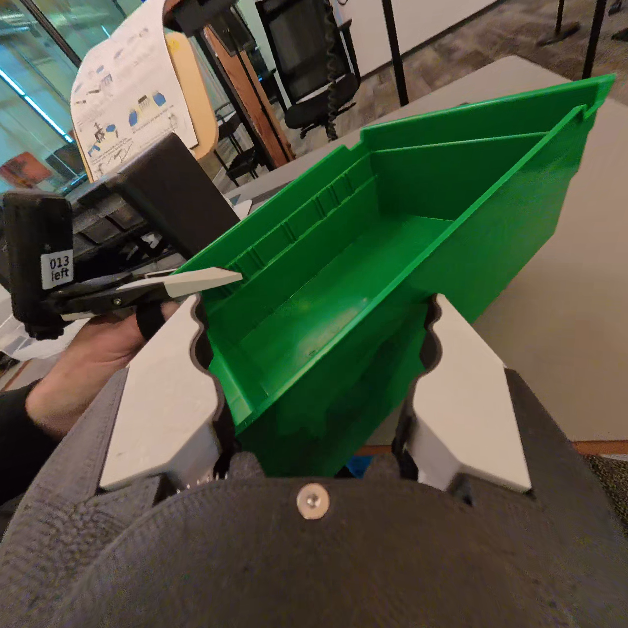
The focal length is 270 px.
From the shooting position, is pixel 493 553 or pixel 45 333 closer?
pixel 493 553

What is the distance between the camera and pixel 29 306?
231 millimetres

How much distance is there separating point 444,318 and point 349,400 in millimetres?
61

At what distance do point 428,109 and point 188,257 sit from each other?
0.582m

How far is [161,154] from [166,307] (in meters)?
0.254

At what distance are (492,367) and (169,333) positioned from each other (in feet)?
0.357

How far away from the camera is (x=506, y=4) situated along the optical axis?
3000mm

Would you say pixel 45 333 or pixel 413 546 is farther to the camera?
pixel 45 333

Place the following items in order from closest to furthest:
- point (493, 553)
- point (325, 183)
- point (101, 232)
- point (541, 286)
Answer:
point (493, 553) → point (541, 286) → point (325, 183) → point (101, 232)

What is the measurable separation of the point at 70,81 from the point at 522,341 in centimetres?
731.4

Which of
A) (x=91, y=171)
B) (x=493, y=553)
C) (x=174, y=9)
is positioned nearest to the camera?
(x=493, y=553)

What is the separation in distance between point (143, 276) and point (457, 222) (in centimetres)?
28.8

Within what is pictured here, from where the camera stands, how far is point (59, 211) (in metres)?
0.232

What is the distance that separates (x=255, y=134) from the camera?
1.996 meters

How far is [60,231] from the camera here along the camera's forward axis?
23.7 cm

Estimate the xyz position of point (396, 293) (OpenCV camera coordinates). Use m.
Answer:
(0.037, -0.009, 0.120)

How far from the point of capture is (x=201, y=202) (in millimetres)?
416

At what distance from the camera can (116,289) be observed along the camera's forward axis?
0.744 feet

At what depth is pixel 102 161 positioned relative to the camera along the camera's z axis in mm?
596

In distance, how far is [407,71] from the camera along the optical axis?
3.130 metres

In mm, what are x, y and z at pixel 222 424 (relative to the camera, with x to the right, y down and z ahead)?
(-24, 29, 71)

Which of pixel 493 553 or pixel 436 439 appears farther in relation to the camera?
pixel 436 439

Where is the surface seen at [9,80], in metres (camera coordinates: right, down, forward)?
(-4.661, -3.569, 4.190)
